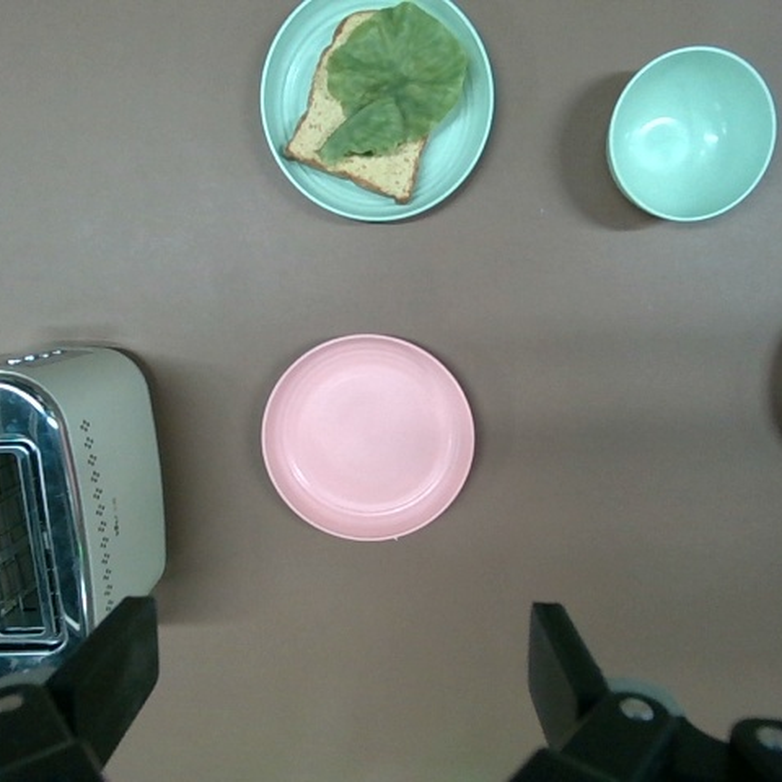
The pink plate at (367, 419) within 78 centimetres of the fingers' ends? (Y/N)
Y.

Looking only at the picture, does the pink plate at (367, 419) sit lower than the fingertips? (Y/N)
N.

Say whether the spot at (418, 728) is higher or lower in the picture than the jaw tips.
Lower.

